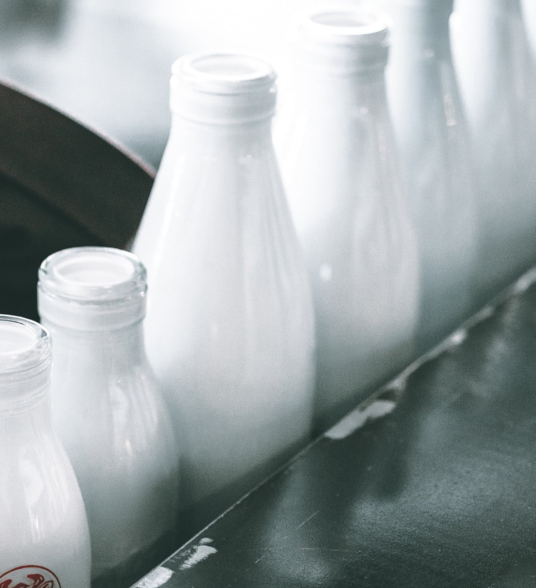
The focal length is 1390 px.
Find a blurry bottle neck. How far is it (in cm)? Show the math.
Position in the image: (222, 128)
Edges: (171, 124), (271, 128)
Apparent size = √((271 − 171)² + (128 − 124)²) = 100 px
Physical size ≈ 4.6 cm
Distance from the camera = focal length × physical size ÷ apparent size = 1390 × 4.6 ÷ 100 = 63.9 cm
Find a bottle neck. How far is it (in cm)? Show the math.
Position in the image: (98, 344)
Edges: (52, 341), (143, 346)
Apparent size = √((143 − 52)² + (346 − 341)²) = 91 px
Physical size ≈ 3.9 cm
Distance from the camera = focal length × physical size ÷ apparent size = 1390 × 3.9 ÷ 91 = 59.6 cm
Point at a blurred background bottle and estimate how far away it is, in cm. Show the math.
Position in the image: (228, 283)
Edges: (214, 54), (235, 498)
Apparent size = √((235 − 214)² + (498 − 54)²) = 444 px
Physical size ≈ 20.9 cm
Distance from the camera = focal length × physical size ÷ apparent size = 1390 × 20.9 ÷ 444 = 65.4 cm
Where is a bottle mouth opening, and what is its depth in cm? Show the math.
Position in the image: (93, 274)
Edges: (39, 272), (145, 276)
Apparent size = √((145 − 39)² + (276 − 272)²) = 106 px
Physical size ≈ 4.7 cm
Distance from the camera = focal length × physical size ÷ apparent size = 1390 × 4.7 ÷ 106 = 61.6 cm
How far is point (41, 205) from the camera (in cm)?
76.6
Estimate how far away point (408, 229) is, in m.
0.754
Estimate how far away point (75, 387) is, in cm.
60.2
